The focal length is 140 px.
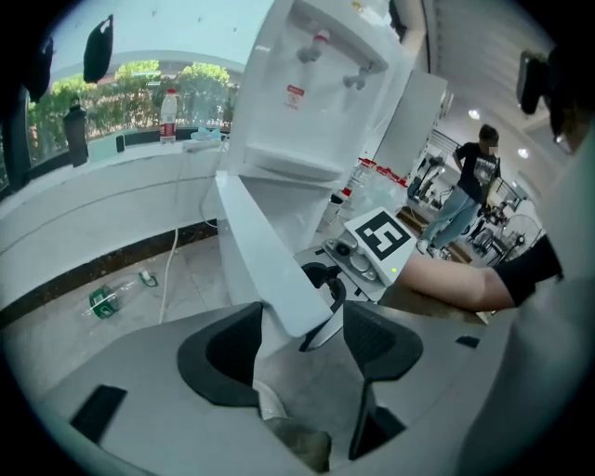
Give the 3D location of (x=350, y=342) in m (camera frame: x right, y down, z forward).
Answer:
(0.033, 0.070, 0.078)

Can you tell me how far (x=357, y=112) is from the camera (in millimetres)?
254

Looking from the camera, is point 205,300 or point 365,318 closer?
point 365,318

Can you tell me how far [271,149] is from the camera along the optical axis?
0.238 m

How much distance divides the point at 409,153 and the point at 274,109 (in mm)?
1681

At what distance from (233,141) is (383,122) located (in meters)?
1.803

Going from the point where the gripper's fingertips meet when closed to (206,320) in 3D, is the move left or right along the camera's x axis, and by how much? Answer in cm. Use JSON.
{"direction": "left", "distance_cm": 5.4}

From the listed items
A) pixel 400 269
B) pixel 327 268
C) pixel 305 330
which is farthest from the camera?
pixel 327 268

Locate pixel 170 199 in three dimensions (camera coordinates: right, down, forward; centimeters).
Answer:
(-45.2, -13.1, 38.1)

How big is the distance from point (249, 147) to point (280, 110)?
0.312ft

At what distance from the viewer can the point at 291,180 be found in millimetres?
294

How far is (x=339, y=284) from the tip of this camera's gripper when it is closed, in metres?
0.071

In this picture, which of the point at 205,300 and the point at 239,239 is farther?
the point at 205,300

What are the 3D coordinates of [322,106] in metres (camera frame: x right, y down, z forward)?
(0.046, -0.273, 0.230)

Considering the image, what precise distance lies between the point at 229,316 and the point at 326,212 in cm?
79.2

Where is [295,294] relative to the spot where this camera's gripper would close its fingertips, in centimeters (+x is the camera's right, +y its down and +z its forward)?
(-1.2, -0.7, -0.1)

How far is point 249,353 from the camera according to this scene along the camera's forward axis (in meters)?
0.074

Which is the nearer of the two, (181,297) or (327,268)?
(327,268)

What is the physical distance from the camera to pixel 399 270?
0.136 metres

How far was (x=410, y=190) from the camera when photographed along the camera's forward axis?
2444mm

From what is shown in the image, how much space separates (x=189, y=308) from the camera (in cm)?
36.3

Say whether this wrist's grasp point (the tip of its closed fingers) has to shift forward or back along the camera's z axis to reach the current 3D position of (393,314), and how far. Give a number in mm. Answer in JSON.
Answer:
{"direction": "back", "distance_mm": 50}

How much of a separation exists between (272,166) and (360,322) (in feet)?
0.878

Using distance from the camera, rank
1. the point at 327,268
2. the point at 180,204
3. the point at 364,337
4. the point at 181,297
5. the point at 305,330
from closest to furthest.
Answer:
the point at 364,337, the point at 305,330, the point at 327,268, the point at 181,297, the point at 180,204

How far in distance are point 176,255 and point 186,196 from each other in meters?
0.246

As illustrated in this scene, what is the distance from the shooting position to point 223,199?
188mm

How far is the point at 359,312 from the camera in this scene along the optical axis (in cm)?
7.3
